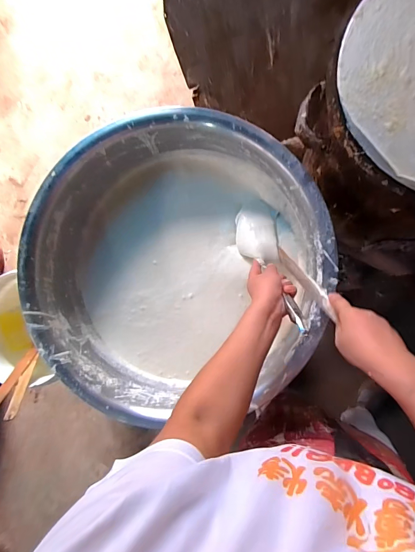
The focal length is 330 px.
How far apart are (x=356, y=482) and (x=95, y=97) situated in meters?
1.725

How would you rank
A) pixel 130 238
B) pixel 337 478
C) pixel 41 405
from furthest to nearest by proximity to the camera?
1. pixel 41 405
2. pixel 130 238
3. pixel 337 478

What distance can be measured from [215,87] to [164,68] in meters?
0.693

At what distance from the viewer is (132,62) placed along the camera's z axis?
4.932 feet

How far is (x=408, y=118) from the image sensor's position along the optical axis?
43.4cm

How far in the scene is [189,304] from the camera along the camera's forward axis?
0.682 metres

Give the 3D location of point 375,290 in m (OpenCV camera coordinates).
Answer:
(0.669, 0.056, 1.313)

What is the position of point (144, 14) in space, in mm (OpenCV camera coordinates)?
(-277, -1155, 1452)

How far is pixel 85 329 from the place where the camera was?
2.292ft

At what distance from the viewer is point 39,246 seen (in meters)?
0.627

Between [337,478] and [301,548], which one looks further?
[337,478]

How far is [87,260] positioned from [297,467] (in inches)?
22.91

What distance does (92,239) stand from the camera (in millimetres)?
722

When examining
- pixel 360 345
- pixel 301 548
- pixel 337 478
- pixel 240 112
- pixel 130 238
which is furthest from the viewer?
pixel 240 112

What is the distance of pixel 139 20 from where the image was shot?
1.464 metres

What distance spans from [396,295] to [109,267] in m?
1.049

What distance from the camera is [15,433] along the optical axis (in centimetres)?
159.3

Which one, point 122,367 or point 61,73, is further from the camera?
point 61,73

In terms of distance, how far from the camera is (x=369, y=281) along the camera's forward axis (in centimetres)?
128.0

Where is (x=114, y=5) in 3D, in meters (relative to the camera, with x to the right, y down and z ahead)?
(-0.419, -1.223, 1.489)

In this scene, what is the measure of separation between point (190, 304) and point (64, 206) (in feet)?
1.022

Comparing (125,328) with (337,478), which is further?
(125,328)

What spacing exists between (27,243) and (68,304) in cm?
14.8
